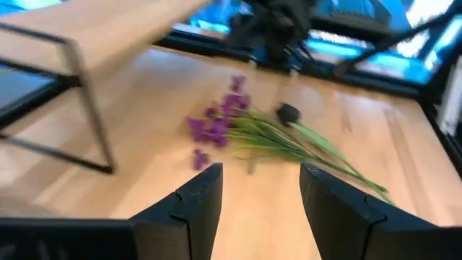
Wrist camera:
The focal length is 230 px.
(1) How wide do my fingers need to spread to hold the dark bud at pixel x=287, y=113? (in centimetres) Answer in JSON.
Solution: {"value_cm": 3.8}
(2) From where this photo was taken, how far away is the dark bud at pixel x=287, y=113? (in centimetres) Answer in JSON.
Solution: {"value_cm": 40.9}
